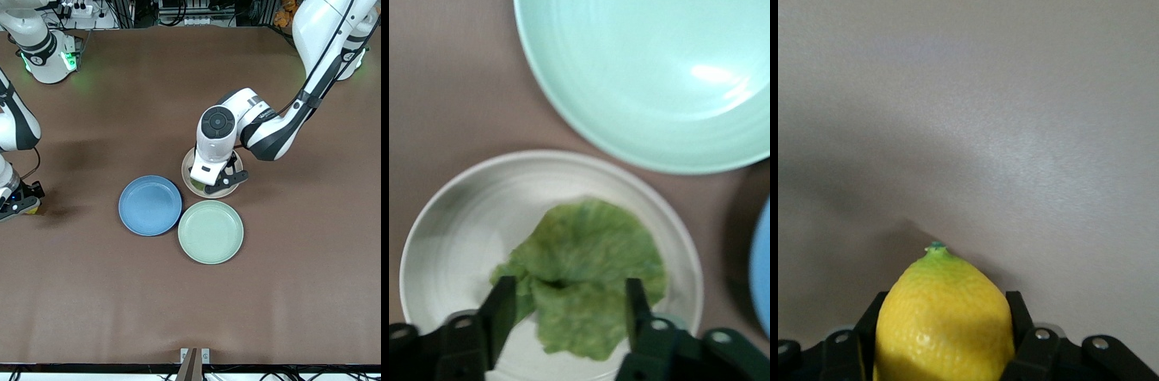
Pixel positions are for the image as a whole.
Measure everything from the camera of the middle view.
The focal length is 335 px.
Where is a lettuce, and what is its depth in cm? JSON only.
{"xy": [583, 274], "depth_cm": 22.5}
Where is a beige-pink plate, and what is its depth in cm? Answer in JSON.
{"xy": [460, 218], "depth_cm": 22.0}
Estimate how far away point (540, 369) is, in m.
0.248
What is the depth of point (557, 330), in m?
0.227
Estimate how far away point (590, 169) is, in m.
0.205
